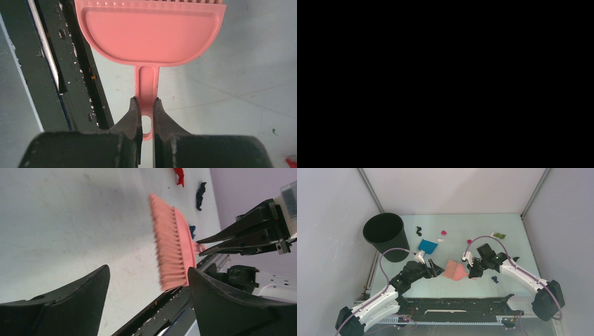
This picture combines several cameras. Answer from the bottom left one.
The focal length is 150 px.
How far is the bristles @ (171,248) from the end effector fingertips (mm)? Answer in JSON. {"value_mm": 65}
